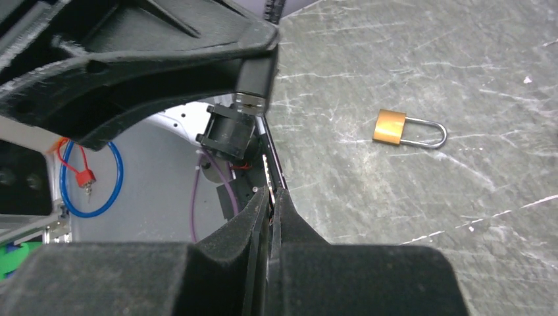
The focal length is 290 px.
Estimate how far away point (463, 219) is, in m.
0.438
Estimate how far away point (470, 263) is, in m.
0.421
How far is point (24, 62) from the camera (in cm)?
11.7
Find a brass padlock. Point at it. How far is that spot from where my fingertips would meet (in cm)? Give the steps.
Where the fingertips would meet: pixel (273, 192), depth ≈ 14.9 cm
Brass padlock: pixel (390, 123), depth ≈ 48.5 cm
Ahead = object depth - fingertip depth = 48.5 - 14.9 = 33.6 cm
Right of the fingertips ≈ 18.7 cm
Down from the fingertips ≈ -7.5 cm
Total distance = √(ahead² + right² + down²) = √(33.6² + 18.7² + (-7.5)²) = 39.2 cm
